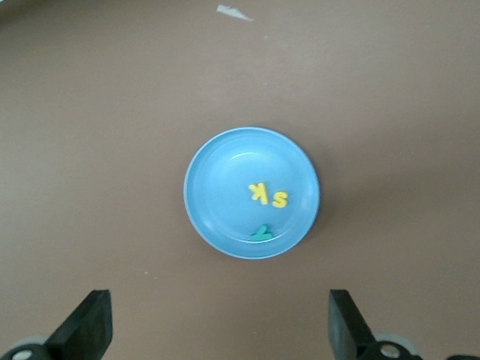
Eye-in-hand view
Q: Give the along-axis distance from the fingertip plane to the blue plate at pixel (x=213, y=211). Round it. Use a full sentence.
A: For the fingertips to be even with the blue plate at pixel (x=213, y=211), the arm must advance 40 cm.
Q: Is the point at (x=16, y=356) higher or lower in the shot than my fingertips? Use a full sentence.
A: In the shot, the point at (x=16, y=356) appears lower than the fingertips.
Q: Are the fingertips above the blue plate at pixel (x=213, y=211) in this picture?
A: No.
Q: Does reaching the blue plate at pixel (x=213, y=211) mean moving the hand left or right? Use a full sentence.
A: Compared with the jaws, the blue plate at pixel (x=213, y=211) is off to the left.
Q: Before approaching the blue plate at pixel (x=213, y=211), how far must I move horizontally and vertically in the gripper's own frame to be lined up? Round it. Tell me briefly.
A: The gripper should go 4 cm left and 5 cm down.
